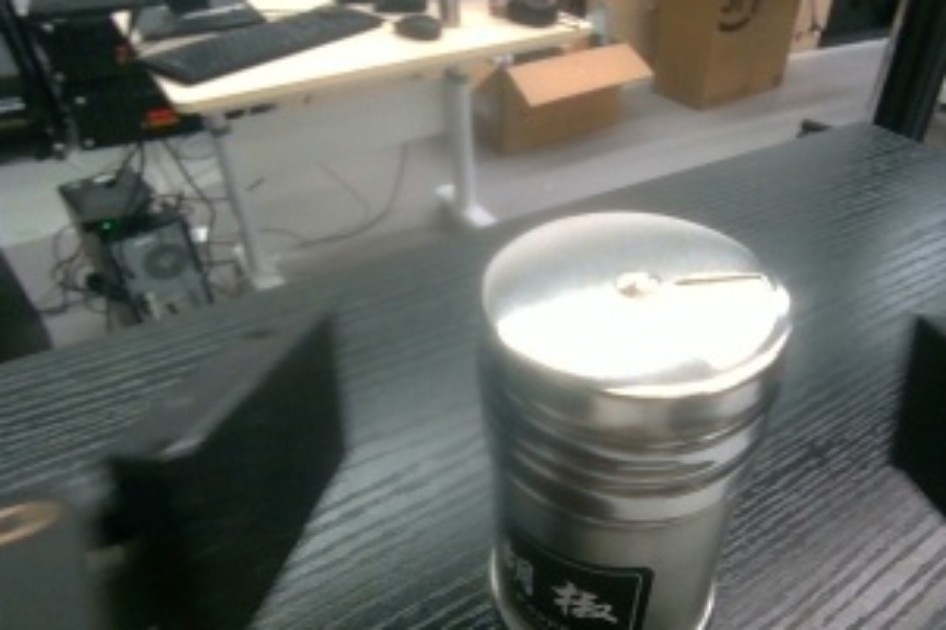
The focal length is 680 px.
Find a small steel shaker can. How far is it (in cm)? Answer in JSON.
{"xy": [634, 305], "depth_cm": 8.5}
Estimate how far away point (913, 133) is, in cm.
133.9
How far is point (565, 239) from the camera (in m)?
0.097
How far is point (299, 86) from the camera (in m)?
1.073
